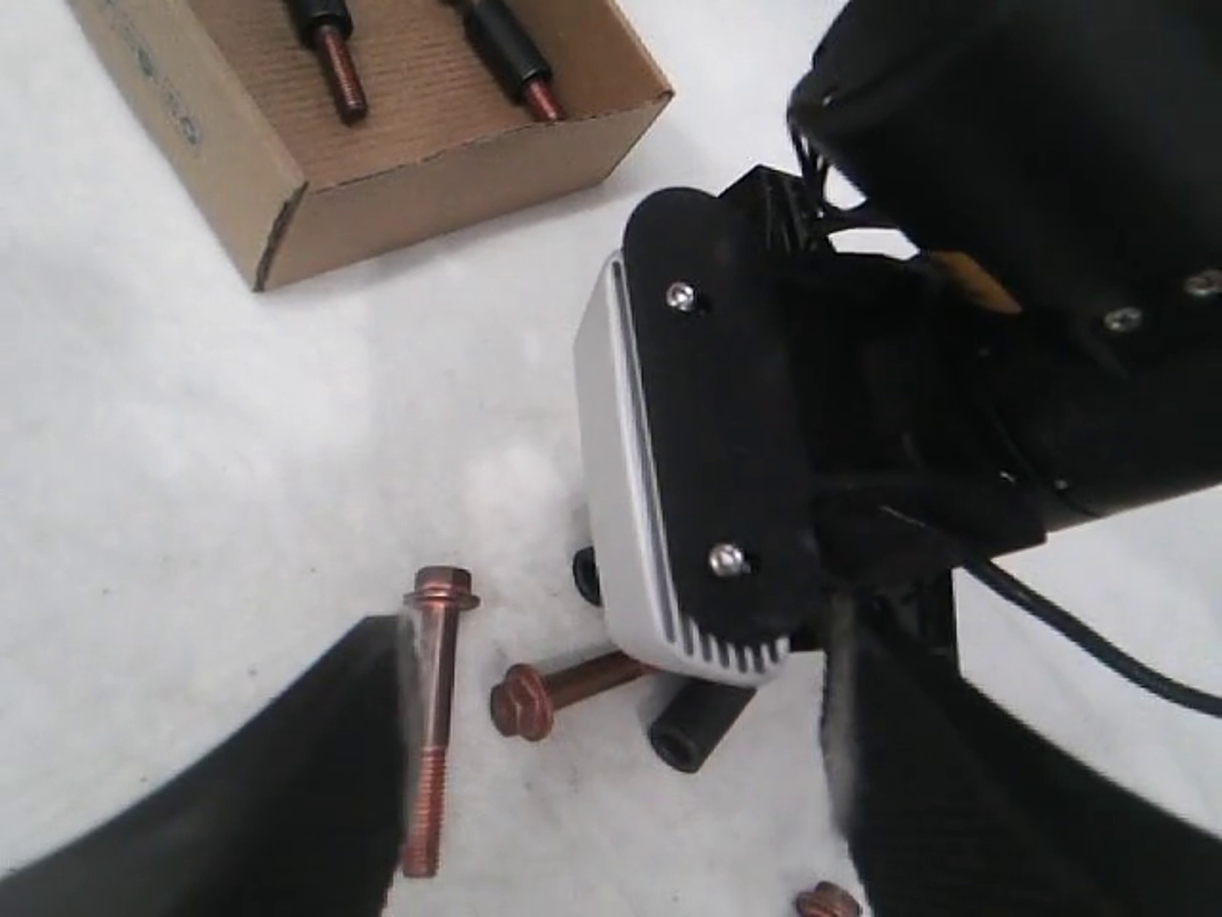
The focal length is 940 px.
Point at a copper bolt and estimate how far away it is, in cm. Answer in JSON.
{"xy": [443, 593], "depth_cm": 24.9}
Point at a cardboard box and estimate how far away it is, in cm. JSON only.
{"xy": [308, 195], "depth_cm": 23.7}
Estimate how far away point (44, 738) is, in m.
0.204
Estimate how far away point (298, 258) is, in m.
0.266
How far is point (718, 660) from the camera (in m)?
0.141
